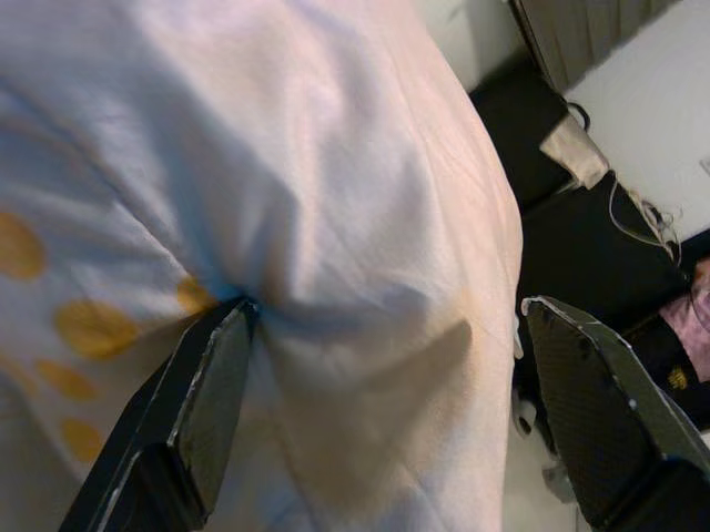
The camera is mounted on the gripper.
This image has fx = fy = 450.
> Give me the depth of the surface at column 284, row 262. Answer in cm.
9.8 centimeters
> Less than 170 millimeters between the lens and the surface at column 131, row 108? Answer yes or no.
yes
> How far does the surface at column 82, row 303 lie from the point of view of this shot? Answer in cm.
9.4 centimeters
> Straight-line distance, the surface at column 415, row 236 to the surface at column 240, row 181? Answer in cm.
4.3 centimeters
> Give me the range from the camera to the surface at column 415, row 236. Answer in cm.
10.8 centimeters
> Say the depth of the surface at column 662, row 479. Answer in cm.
6.6 centimeters
